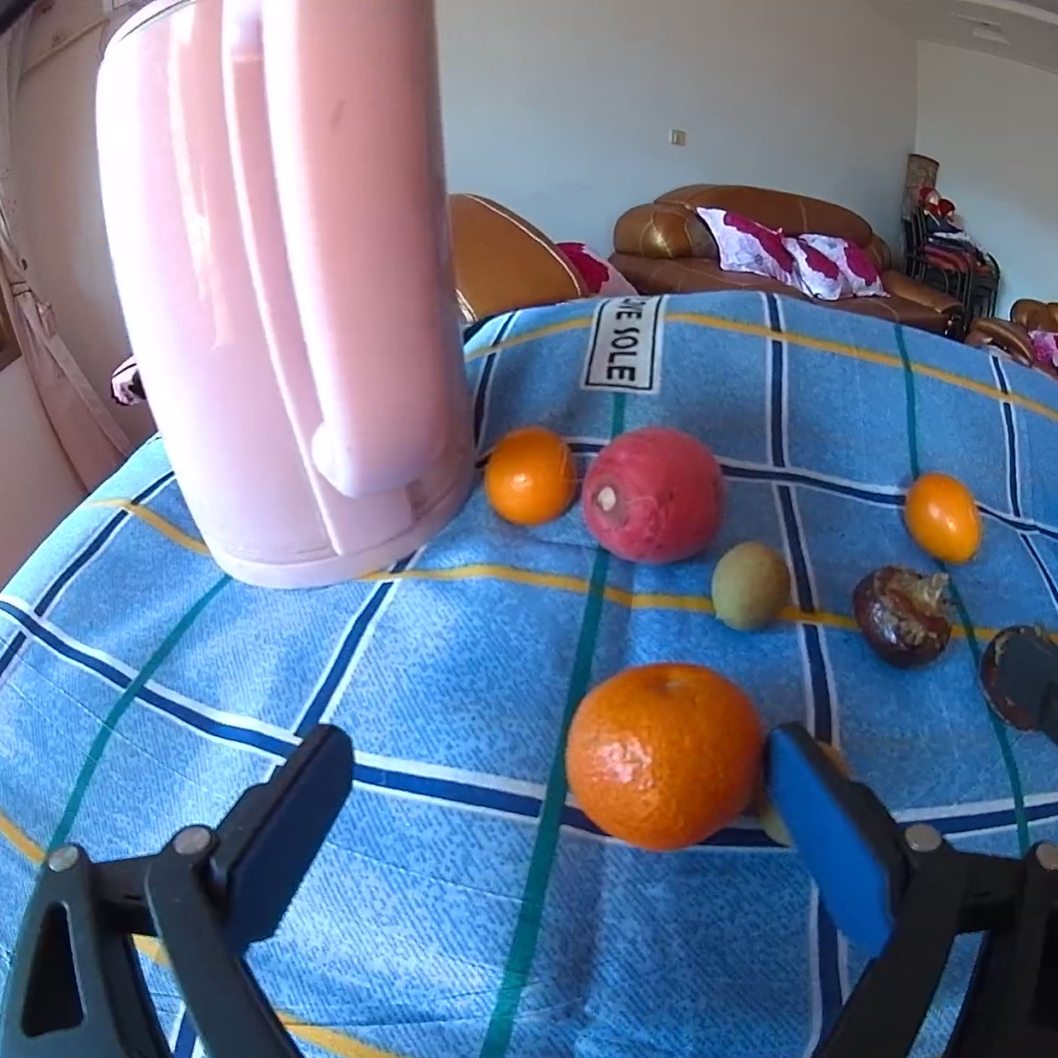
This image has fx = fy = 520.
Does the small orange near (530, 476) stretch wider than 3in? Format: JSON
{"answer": false}
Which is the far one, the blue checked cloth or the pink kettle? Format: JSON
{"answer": "blue checked cloth"}
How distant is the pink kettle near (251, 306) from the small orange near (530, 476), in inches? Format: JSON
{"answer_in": 4.5}
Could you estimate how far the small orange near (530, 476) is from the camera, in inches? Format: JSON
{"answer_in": 7.5}
